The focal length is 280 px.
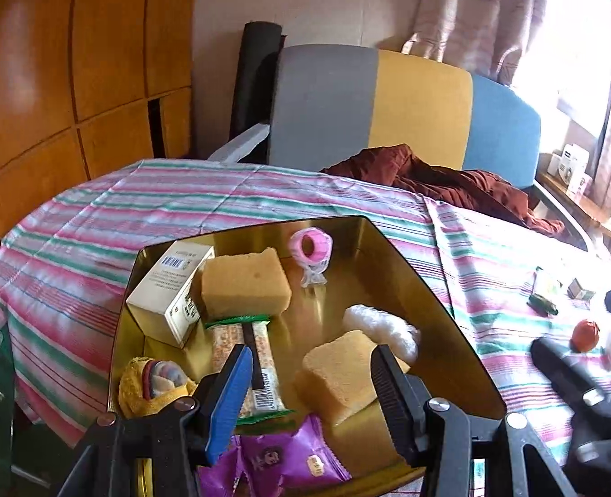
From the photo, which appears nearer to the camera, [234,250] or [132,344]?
[132,344]

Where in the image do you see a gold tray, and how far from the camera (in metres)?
[430, 295], 0.235 metres

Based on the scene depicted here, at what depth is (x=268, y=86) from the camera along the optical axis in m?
1.01

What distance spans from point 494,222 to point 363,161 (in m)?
0.34

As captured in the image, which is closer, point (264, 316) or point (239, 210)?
point (264, 316)

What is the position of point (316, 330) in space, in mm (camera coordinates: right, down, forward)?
(11, 79, 263)

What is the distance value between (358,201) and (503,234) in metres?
0.30

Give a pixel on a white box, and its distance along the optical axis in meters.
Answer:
(168, 290), 0.227 meters

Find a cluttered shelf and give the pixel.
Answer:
[598, 204]

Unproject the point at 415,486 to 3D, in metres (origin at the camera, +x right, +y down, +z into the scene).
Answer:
(0.083, 0.175, 0.138)

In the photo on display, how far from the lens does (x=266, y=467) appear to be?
0.13 meters

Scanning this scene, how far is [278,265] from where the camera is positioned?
26.9 cm

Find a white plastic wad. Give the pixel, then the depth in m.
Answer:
[381,324], 0.224 m

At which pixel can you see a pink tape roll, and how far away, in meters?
[310, 245], 0.279 meters

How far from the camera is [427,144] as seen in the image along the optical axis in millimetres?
929

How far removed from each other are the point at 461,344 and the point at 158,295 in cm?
26.6

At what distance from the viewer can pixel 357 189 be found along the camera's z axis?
51.6 centimetres

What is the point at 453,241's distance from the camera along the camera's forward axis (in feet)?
1.37

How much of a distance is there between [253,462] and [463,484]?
0.473 feet

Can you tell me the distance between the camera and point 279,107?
0.99m

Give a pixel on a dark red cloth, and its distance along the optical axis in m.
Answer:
[430, 177], 0.640 m

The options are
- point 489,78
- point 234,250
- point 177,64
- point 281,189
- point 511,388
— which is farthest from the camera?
point 177,64

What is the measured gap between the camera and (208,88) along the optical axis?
1.20 meters
